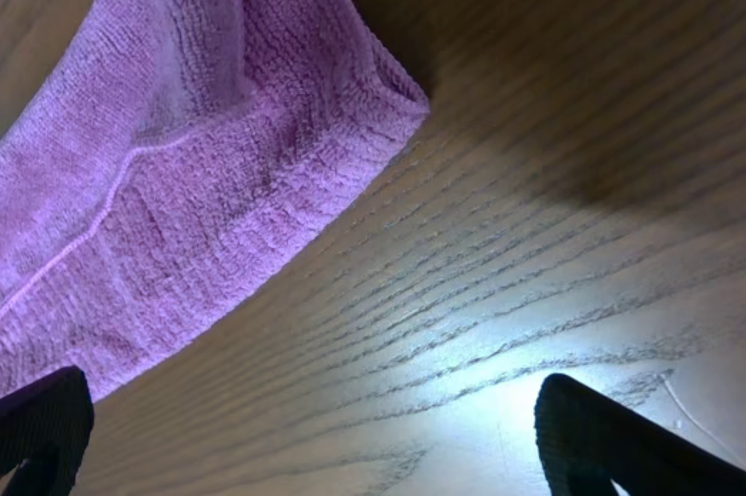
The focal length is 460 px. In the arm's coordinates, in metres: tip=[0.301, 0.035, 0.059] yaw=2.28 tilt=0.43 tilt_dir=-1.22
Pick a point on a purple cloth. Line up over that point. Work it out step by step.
Purple cloth: at (226, 109)
Going straight down, the gripper lands at: (391, 287)
Offset right in the image ≈ -0.045 m
Offset up in the image ≈ 0.058 m
Image right, in the arm's axes = (cos(yaw), sin(yaw)) = (cos(2.28), sin(2.28)) = (-0.651, 0.759)
Image up, in the arm's axes = (-sin(yaw), cos(yaw)) = (-0.759, -0.651)
Move = offset right × image right + offset up × image up = -0.045 × (-0.651, 0.759) + 0.058 × (-0.759, -0.651) = (-0.015, -0.072) m
New position = tip + move = (0.301, 0.035) + (-0.015, -0.072) = (0.286, -0.037) m
Distance to move = √((-0.015)² + (-0.072)²) = 0.074 m
Already lined up (within 0.02 m)? 0.074 ≥ 0.02, so no
